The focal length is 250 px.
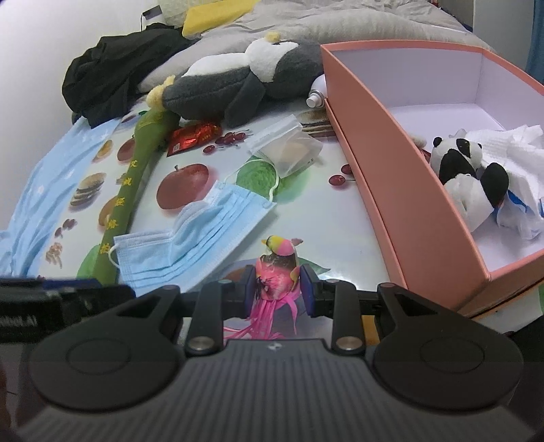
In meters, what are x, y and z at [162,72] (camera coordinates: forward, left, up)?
(0.616, 0.342, 0.413)

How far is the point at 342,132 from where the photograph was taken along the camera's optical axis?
29.3cm

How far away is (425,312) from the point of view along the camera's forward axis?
6.8 centimetres

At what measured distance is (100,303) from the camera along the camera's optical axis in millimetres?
117

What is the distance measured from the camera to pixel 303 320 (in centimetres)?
18.2

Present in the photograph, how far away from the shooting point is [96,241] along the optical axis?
30.2 cm

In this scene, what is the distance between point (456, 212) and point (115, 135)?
67.2 cm

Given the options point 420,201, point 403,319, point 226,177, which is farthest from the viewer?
point 226,177

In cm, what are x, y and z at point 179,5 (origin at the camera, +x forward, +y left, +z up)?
(135.1, 74.9, 158.0)

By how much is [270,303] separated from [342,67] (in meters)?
0.229

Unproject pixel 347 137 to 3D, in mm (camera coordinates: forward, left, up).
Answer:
(281, -83, 86)

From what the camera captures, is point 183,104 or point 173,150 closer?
point 183,104

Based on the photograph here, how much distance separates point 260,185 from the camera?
12.01 inches

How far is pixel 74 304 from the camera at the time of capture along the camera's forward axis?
0.097 meters

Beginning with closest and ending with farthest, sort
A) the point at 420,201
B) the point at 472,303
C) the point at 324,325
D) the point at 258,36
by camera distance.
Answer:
the point at 472,303 < the point at 420,201 < the point at 324,325 < the point at 258,36

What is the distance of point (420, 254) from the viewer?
0.133 meters

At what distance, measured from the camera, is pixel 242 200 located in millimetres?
280

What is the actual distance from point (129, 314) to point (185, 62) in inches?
29.09

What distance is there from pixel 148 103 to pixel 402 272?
1.451ft

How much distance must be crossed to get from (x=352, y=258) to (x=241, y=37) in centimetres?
70.1

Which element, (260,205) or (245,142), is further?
(245,142)

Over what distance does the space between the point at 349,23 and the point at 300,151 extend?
506 mm
